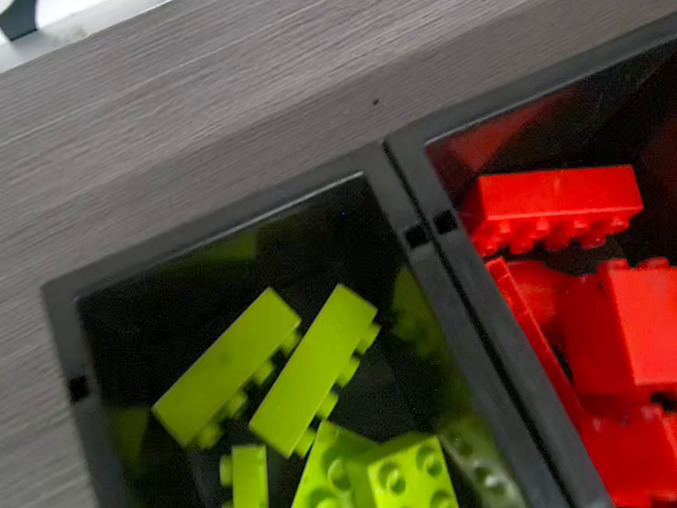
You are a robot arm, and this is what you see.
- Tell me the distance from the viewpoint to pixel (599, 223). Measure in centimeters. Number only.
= 22.1
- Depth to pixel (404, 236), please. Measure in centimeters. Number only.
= 15.3
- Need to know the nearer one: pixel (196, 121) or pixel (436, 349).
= pixel (436, 349)
